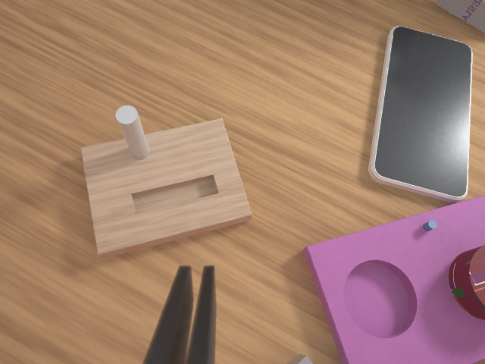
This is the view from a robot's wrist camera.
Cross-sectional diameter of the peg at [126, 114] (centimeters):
1.2
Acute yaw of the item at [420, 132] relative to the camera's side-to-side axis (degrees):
75
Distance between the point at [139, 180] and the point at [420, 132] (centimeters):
20.0
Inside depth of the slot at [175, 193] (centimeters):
0.7
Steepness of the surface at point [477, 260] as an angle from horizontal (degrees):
0
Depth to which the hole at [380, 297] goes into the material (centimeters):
1.0
